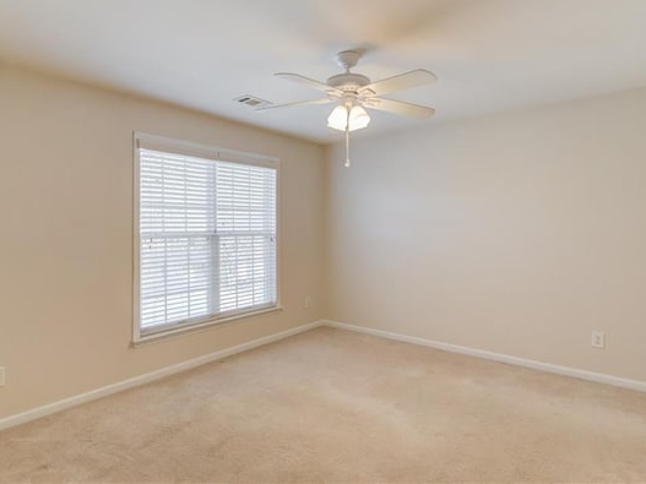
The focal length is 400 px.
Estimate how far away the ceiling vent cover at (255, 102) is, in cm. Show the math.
Endpoints: (234, 99), (272, 103)
True size ≈ 32.3 cm
Size in the image = sqrt((272 - 234)^2 + (103 - 99)^2) = 38 px
Distance = focal length * true size / size in the image = 400 * 32.3 / 38 = 340.0 cm
